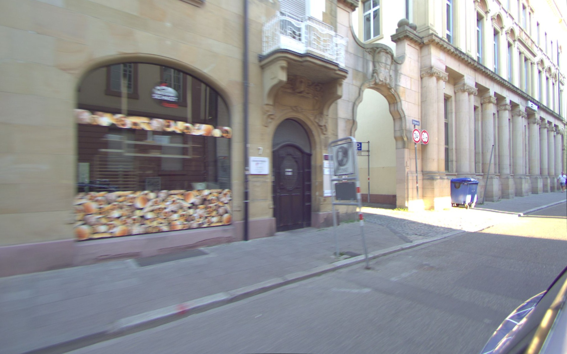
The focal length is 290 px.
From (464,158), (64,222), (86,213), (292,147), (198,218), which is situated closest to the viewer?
(64,222)

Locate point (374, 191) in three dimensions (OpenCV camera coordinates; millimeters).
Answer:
(4788, 878, 14781)

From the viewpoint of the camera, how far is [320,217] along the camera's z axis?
8311 millimetres

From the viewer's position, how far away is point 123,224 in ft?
18.0

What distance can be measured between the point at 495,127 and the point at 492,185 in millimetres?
3329

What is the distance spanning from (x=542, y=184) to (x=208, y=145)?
89.3ft

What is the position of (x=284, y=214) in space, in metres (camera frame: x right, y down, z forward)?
(0.14, 1.08, 7.93)

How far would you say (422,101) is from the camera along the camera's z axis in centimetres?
1286

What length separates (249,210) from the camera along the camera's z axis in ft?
22.2

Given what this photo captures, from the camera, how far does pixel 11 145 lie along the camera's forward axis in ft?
14.5

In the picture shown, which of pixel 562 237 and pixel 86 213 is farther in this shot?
pixel 562 237

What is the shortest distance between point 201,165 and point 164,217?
3.58 meters

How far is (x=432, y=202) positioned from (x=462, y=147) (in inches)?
177

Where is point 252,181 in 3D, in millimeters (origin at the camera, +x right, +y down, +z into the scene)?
(-659, 192, 6972)

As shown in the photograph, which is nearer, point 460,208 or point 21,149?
point 21,149

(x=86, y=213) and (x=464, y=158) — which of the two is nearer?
(x=86, y=213)

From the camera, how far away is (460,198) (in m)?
13.4

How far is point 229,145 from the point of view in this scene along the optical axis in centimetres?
702

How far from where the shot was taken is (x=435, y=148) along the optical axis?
1260 cm

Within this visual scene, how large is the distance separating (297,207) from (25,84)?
20.2ft

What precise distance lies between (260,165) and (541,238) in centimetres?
702

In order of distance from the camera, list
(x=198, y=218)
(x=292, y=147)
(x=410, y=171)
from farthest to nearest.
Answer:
1. (x=410, y=171)
2. (x=292, y=147)
3. (x=198, y=218)

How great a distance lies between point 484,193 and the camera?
16.8 meters
